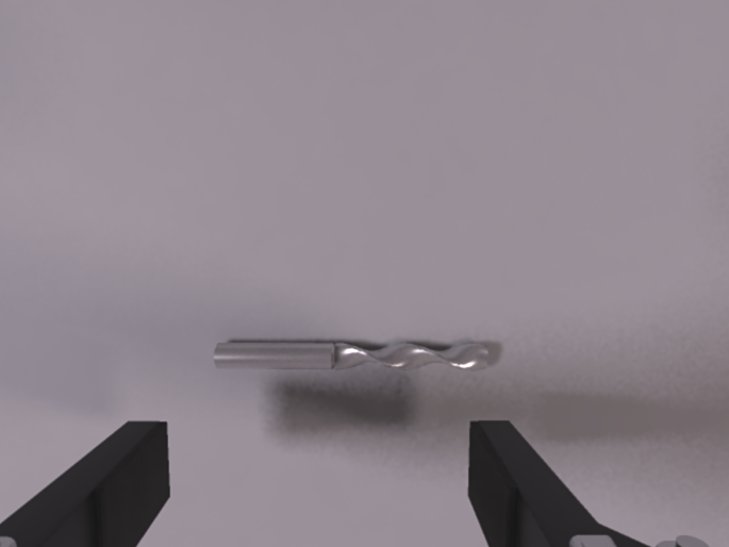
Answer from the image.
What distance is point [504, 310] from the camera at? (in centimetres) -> Roughly 15.7 centimetres from the viewpoint.
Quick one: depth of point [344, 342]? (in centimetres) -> Estimated at 16.2 centimetres.
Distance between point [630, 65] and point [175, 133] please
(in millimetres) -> Close to 141 millimetres.
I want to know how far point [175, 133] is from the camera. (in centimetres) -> Around 15.5 centimetres.
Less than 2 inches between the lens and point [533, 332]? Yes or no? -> no
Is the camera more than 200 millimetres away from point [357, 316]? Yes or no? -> no
